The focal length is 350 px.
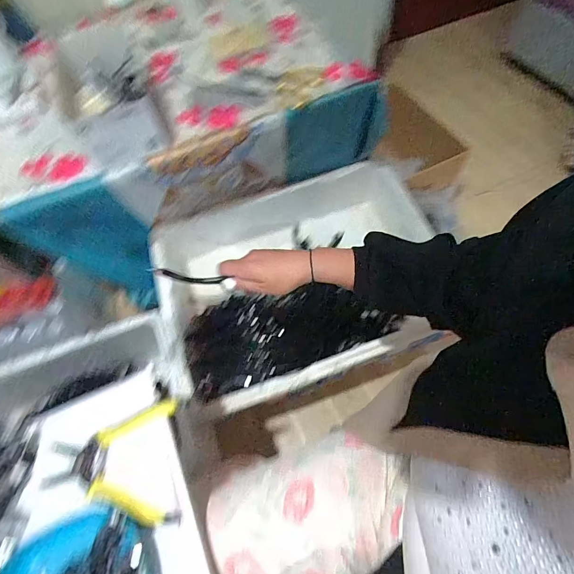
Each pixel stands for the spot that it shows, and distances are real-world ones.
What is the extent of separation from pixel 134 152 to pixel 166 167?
0.058 m

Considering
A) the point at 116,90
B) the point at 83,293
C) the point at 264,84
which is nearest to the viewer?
the point at 116,90

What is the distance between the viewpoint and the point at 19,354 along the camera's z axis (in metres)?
0.783

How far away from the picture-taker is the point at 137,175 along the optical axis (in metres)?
0.595

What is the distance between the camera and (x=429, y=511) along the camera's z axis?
0.843ft

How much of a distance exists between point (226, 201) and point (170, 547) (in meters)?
0.610

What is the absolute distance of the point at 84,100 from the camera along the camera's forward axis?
52.7 centimetres

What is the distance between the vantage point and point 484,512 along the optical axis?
222 mm

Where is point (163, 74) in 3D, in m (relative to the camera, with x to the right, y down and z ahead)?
(-0.242, -0.417, 0.686)

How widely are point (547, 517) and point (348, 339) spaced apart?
0.491m

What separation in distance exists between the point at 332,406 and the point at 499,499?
694mm

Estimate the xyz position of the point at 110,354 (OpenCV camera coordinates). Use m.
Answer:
(-0.406, 0.155, 0.820)

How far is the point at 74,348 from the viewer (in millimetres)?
776

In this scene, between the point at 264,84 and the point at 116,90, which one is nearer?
the point at 116,90

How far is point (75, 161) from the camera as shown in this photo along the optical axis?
1.838ft

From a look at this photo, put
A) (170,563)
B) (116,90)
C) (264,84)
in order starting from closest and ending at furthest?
1. (170,563)
2. (116,90)
3. (264,84)

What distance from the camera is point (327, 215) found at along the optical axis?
3.016ft

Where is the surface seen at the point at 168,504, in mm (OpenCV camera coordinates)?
(-120, 220, 362)

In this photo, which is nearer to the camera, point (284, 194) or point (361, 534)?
point (361, 534)

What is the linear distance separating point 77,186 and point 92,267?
212mm

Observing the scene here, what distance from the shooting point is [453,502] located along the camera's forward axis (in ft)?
0.790

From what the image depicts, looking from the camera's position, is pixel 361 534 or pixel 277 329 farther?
pixel 277 329

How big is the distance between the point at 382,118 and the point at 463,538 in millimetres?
748
